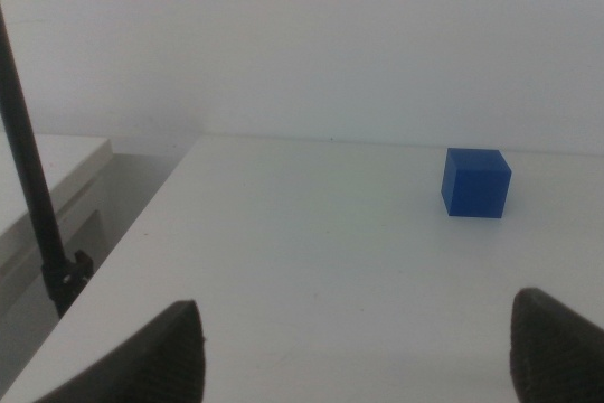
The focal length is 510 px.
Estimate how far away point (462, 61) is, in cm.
58.4
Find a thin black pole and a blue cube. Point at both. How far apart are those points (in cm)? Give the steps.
Thin black pole: at (66, 274), depth: about 48.1 cm
Blue cube: at (478, 172), depth: about 46.2 cm
Gap across the image: about 39.7 cm
Depth gap = 48.1 - 46.2 = 1.9 cm
Total distance = sqrt(gap across the image^2 + depth gap^2) = sqrt(39.7^2 + 1.9^2) = 39.7 cm
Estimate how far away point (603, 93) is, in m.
0.593
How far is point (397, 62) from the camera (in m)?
0.590
